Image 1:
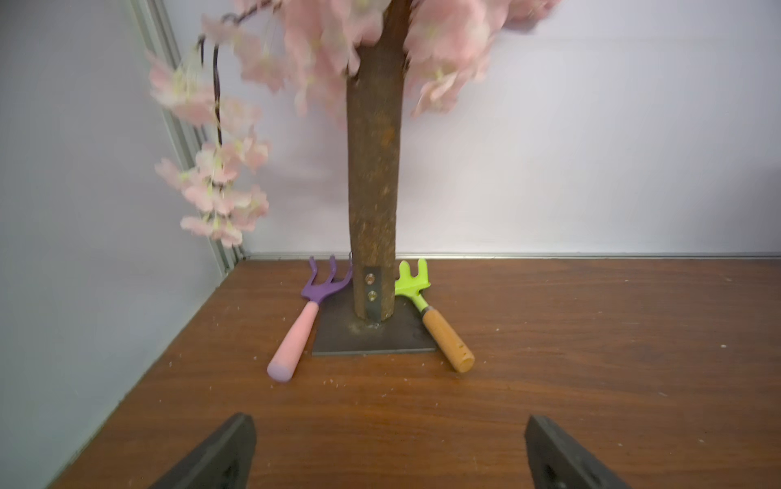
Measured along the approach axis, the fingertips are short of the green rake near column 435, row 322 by 18.1 cm.
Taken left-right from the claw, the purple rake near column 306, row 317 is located 10.0 cm to the left.
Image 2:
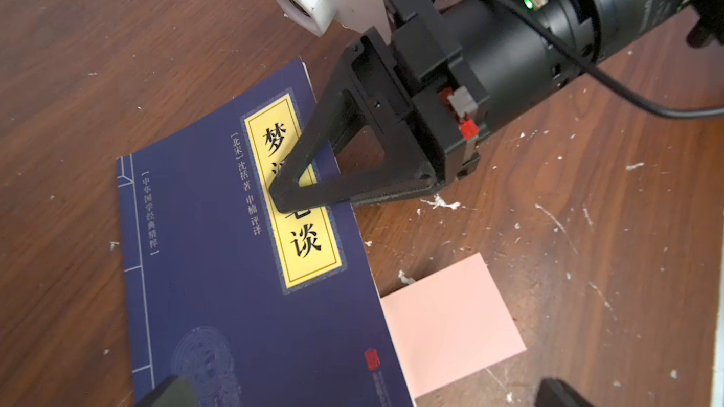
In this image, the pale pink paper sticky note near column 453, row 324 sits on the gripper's right.
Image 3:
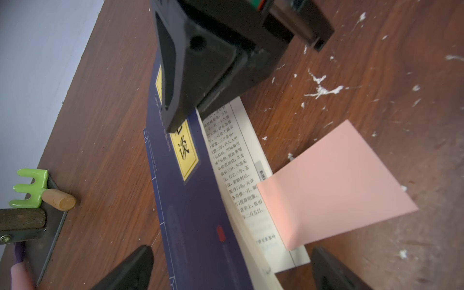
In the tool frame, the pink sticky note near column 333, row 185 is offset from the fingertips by 7.3 cm to the right, 1.6 cm up and 3.1 cm forward.
